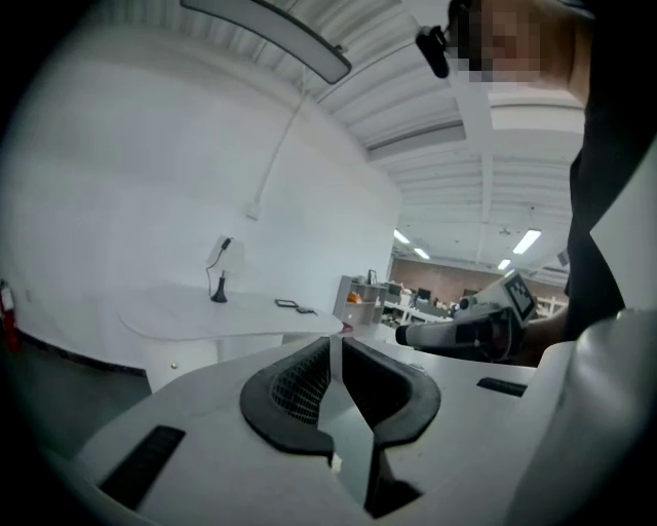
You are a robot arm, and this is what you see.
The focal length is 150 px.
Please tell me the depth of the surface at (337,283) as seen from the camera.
Depth: 1.56 metres.
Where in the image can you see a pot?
I don't see any pot in this image.
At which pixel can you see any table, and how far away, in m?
(205,313), 0.57 metres
